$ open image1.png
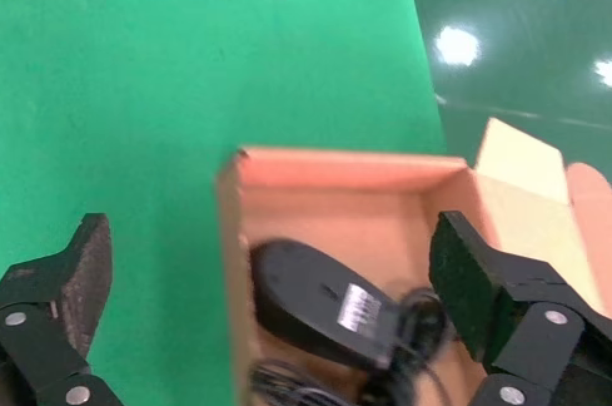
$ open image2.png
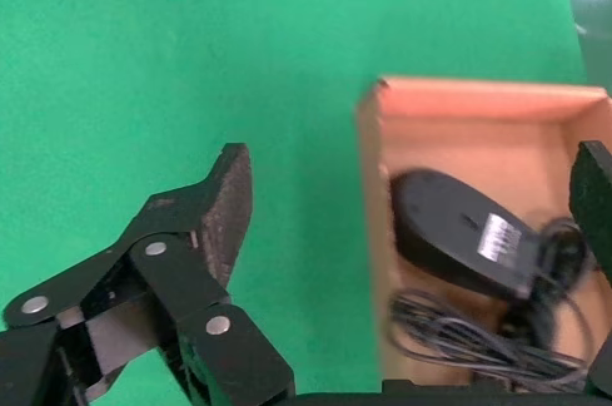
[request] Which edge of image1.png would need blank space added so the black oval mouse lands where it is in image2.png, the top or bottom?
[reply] bottom
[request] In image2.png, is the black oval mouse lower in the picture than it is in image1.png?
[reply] no
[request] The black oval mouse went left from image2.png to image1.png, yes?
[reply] yes
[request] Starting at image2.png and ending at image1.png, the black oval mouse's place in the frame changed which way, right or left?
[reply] left
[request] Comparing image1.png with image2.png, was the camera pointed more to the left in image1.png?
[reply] no
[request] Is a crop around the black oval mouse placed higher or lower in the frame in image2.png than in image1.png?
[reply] higher
